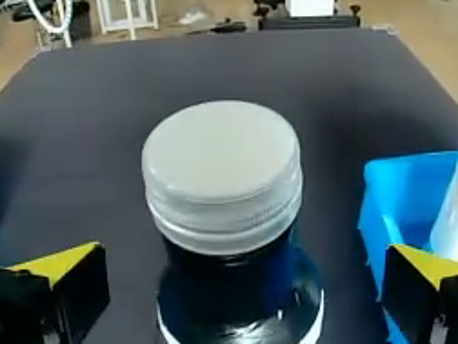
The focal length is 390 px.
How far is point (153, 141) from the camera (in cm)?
9.4
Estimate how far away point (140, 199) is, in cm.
34.5
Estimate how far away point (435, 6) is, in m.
3.248
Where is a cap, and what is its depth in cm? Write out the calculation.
Pixel: (220, 162)
Edge pixels: (147, 188), (300, 167)
Apparent size = √((300 - 147)² + (188 - 167)²) = 154 px
True size ≈ 3.6 cm
Distance = focal length · true size / apparent size = 390 · 3.6 / 154 = 9.1 cm
